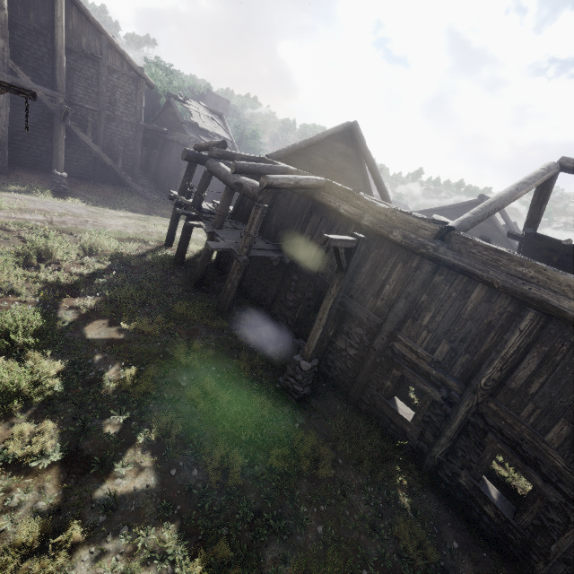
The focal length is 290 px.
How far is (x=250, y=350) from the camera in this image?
9461mm

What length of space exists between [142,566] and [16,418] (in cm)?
353

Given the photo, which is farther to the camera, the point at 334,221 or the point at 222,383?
the point at 334,221

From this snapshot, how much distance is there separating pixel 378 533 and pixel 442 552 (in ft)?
4.45

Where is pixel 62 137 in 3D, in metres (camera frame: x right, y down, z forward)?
(-12.29, -8.17, 15.70)

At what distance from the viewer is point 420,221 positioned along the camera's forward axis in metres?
7.60

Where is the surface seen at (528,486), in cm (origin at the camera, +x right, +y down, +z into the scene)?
(669, 552, 795)

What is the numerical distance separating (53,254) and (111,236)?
4220 millimetres

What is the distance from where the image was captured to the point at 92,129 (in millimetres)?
19938

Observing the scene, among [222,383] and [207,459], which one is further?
[222,383]

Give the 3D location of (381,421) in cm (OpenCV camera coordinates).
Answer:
(246, 351, 746)

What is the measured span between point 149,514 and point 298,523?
2.55 metres

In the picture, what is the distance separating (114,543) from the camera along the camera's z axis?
4.19m

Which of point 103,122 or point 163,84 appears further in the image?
point 163,84

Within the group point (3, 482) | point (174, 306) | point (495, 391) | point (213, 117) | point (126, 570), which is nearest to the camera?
point (126, 570)

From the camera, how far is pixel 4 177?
51.8ft

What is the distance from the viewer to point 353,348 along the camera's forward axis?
8.83 metres

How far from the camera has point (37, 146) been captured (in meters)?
18.5

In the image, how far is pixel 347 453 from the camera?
21.9 feet

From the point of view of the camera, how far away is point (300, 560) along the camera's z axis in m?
4.50

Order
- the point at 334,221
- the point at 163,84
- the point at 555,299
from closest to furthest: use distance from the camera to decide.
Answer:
1. the point at 555,299
2. the point at 334,221
3. the point at 163,84

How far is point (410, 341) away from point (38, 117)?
24.5 m

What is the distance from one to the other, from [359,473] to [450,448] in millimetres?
2247
